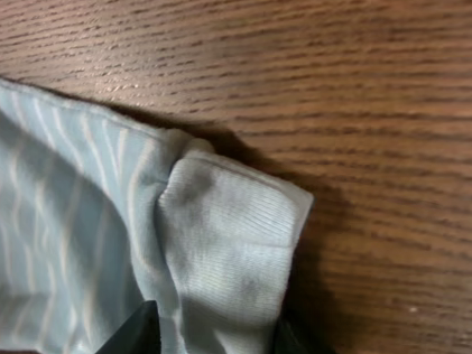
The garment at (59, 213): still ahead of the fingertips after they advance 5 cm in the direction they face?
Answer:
no
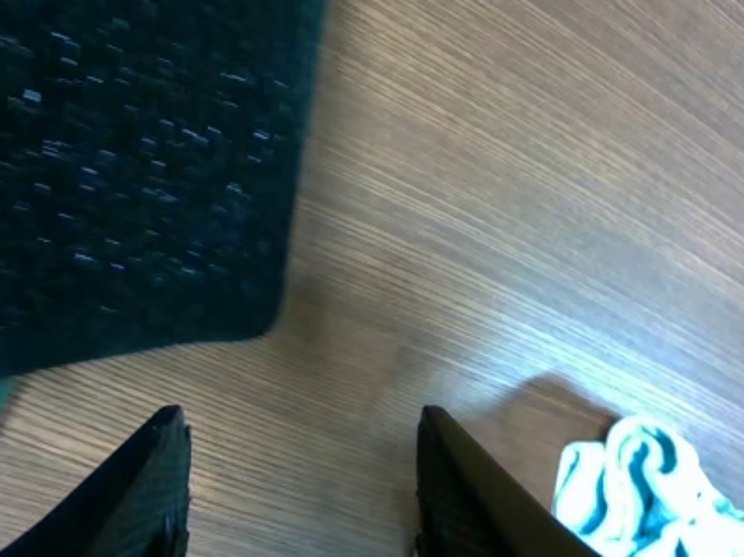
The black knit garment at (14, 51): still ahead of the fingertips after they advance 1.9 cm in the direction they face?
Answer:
yes
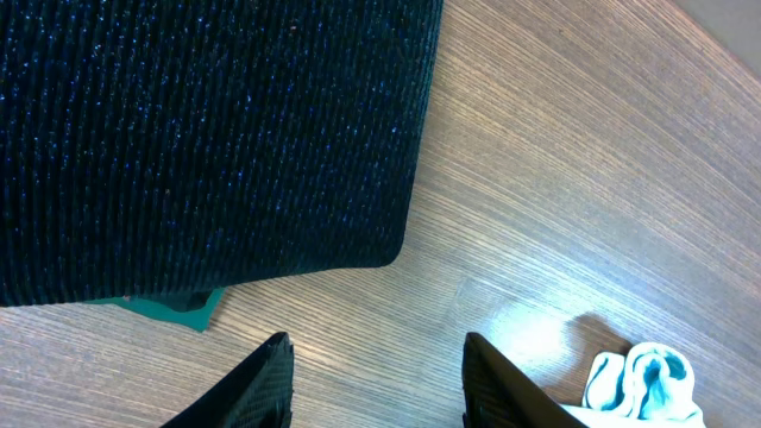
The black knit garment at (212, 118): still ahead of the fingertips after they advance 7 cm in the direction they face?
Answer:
no
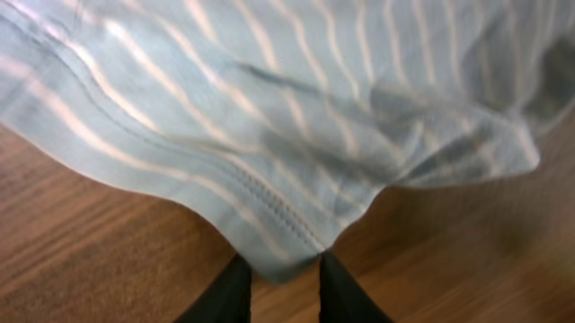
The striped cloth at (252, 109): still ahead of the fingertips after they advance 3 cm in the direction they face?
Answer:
no
